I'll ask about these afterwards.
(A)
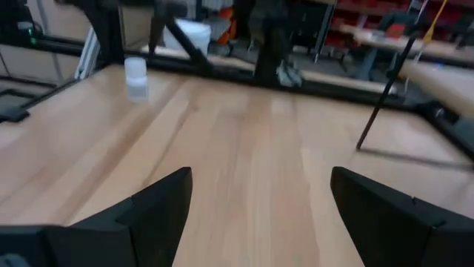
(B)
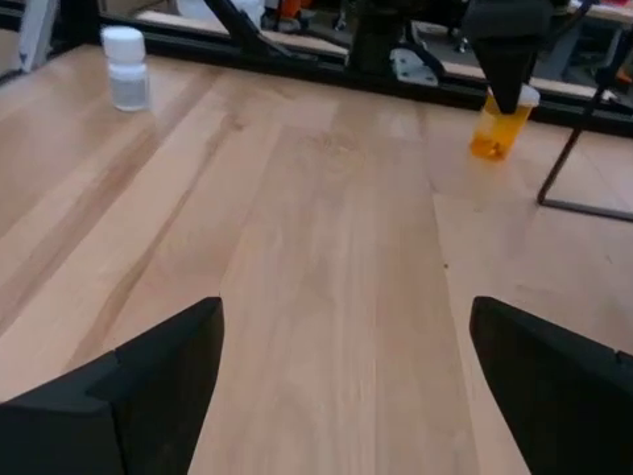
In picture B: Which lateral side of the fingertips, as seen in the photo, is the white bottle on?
Left
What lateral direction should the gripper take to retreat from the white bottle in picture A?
Right
